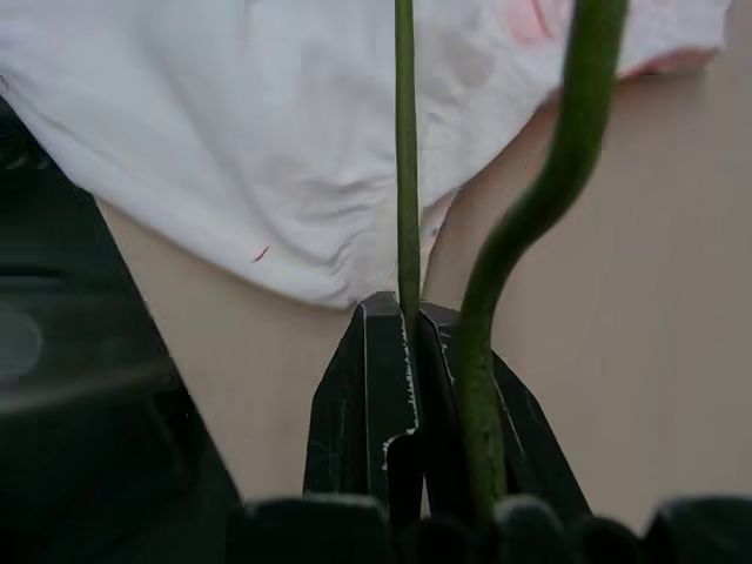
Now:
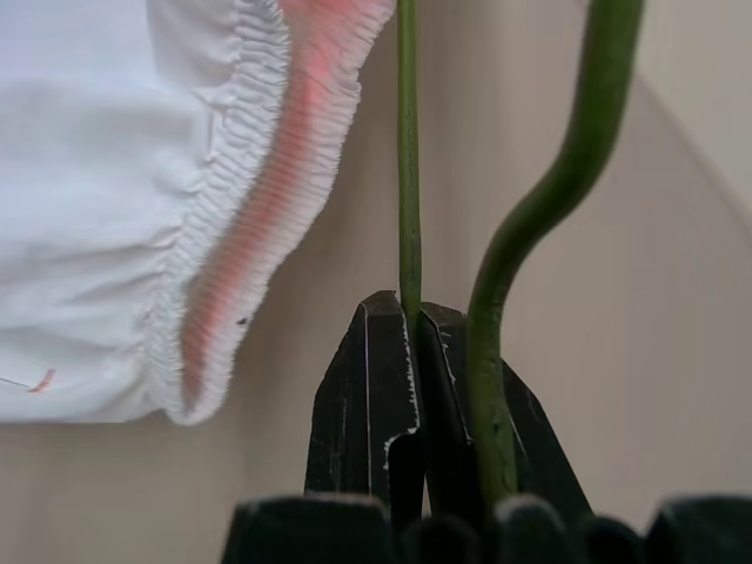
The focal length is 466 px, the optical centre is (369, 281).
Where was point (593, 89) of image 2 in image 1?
on the gripper
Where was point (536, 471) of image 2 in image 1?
on the gripper
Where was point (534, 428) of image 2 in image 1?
on the gripper
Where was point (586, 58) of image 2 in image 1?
on the gripper
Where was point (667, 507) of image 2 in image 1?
on the gripper
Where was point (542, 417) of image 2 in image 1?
on the gripper
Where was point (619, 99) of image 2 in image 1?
on the gripper
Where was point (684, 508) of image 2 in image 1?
on the gripper
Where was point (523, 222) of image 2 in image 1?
on the gripper
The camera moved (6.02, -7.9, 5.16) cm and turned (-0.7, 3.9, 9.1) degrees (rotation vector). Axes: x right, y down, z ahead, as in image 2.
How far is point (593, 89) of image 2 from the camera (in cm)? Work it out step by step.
Same point in image 1: it moves with the camera, so can't triangulate
Depth by eye ≈ 4.9 cm
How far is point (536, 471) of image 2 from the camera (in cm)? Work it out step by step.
Same point in image 1: it moves with the camera, so can't triangulate
Depth by eye ≈ 5.7 cm
